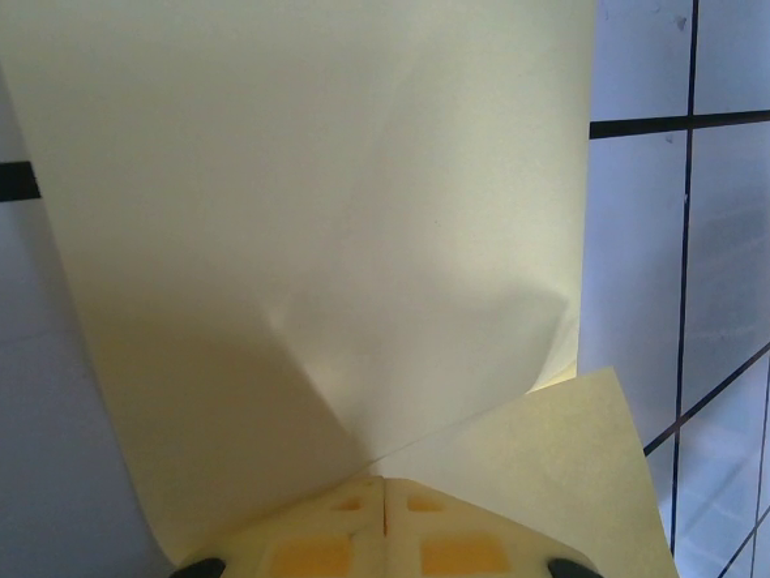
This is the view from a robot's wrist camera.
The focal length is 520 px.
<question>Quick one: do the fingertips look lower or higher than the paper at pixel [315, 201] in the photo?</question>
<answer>lower</answer>
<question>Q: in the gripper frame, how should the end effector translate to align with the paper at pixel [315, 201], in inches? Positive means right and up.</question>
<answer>(-0.4, +2.1)</answer>
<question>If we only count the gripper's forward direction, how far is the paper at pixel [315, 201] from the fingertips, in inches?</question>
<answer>0.4</answer>
